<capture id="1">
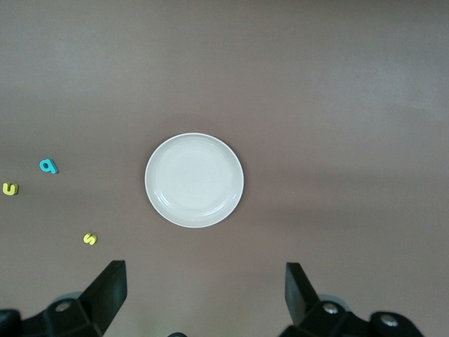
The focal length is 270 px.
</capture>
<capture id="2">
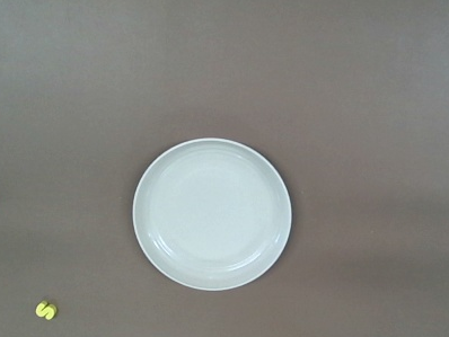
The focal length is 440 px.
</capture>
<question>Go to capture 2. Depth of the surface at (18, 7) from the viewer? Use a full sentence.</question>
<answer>By my estimate, the surface at (18, 7) is 0.548 m from the camera.</answer>
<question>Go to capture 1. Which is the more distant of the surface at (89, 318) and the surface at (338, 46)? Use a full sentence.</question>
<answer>Between the surface at (89, 318) and the surface at (338, 46), the more distant from the lens is the surface at (338, 46).</answer>
